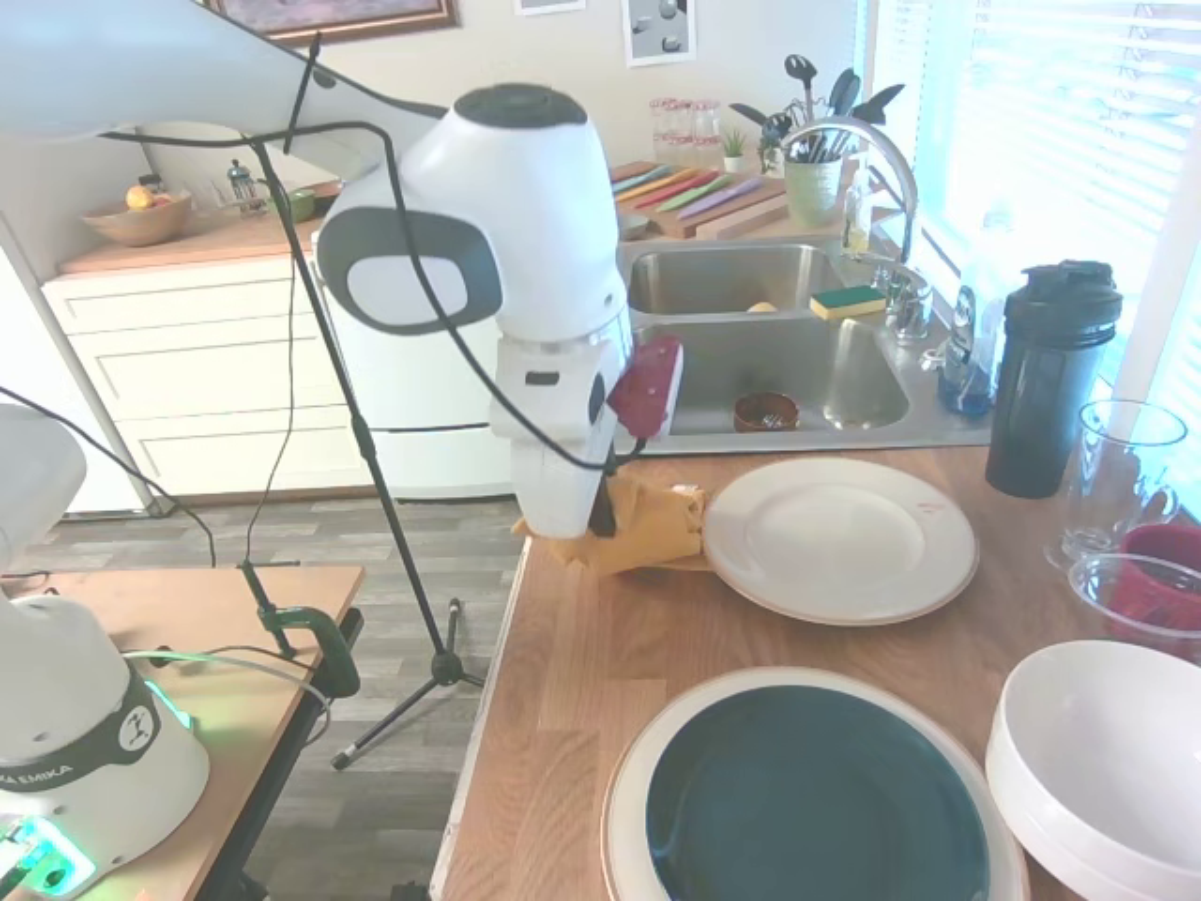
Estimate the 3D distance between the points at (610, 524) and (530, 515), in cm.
14.1
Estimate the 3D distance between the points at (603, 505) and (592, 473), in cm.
8.5
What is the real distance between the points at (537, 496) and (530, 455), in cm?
2.9
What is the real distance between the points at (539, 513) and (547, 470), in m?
0.036
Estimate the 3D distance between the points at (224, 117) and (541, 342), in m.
0.250
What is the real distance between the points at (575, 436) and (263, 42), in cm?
30.9
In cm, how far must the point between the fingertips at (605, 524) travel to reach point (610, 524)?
1.9
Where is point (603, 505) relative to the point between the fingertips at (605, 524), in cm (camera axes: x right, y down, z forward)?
-0.2, -1.9, -4.0
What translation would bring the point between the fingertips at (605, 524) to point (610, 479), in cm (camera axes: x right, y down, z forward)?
0.4, -4.0, -3.6
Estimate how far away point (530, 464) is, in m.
0.456
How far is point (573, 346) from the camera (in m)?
0.451
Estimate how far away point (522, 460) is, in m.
0.457
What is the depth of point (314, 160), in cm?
49.6
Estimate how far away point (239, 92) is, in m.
0.456
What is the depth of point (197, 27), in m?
0.421
